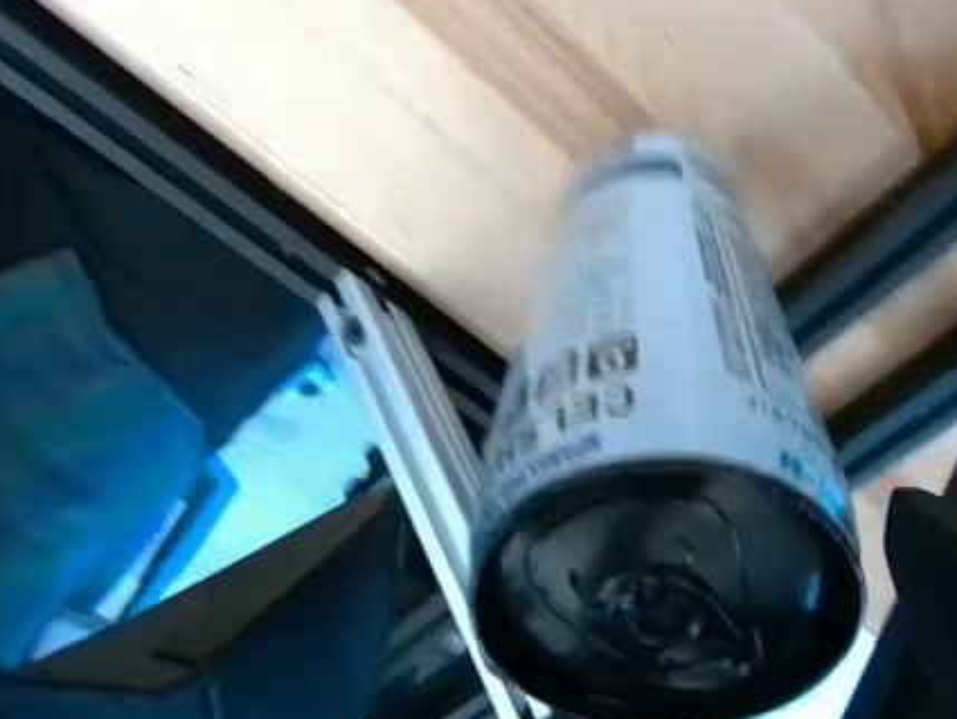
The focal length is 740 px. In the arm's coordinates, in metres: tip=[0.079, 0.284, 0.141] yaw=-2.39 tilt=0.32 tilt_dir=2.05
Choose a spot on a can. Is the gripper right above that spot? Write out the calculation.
Can: at (669, 575)
Going straight down, the gripper lands at: (660, 521)
Gap right in the image ≈ 0.002 m
Gap up in the image ≈ -0.003 m
Image right, in the arm's axes = (cos(yaw), sin(yaw)) = (cos(-2.39), sin(-2.39)) = (-0.731, -0.683)
Image up, in the arm's axes = (-sin(yaw), cos(yaw)) = (0.683, -0.731)
Move = gap right · image right + gap up · image up = 0.002 · (-0.731, -0.683) + (-0.003) · (0.683, -0.731) = (-0.004, 0.001) m
Goal = tip + move = (0.079, 0.284) + (-0.004, 0.001) = (0.075, 0.285) m
Distance to move = √((-0.004)² + 0.001²) = 0.004 m
Lined up (within 0.02 m)? 0.004 < 0.02, so yes
